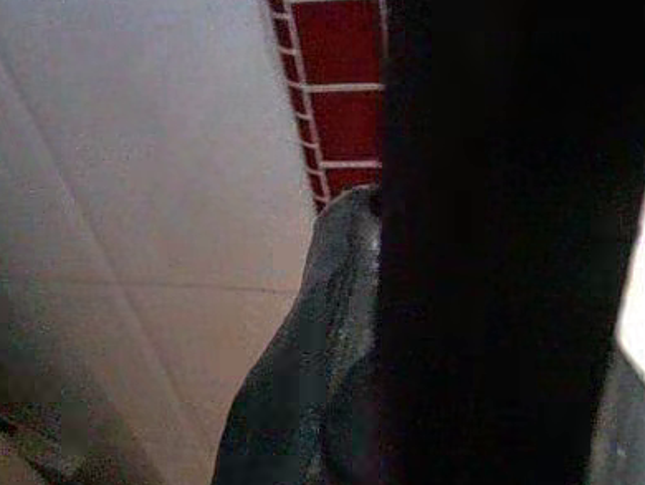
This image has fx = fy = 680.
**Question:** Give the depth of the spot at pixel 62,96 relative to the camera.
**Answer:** 0.421 m

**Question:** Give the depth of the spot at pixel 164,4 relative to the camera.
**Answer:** 0.356 m

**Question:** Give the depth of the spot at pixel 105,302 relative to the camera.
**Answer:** 0.563 m

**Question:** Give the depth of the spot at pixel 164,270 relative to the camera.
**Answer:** 0.513 m

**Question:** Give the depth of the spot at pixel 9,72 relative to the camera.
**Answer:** 0.419 m

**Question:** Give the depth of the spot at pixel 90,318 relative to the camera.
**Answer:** 0.585 m

